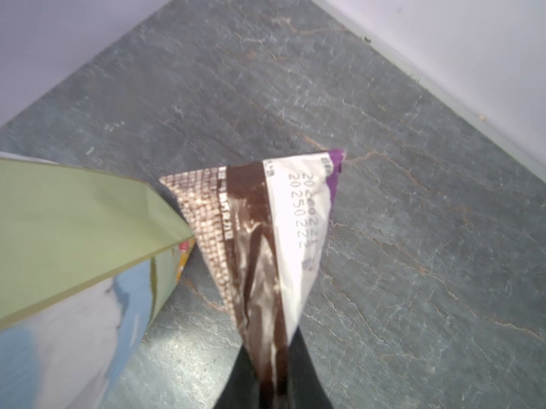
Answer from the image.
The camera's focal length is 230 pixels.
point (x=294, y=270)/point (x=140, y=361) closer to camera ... point (x=294, y=270)
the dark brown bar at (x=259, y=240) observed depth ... 6cm
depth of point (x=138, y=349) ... 31cm
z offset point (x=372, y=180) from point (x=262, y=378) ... 28cm
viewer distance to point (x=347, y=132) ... 36cm
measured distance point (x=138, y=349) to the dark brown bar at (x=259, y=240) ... 35cm
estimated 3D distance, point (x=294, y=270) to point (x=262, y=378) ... 3cm
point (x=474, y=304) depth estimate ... 29cm
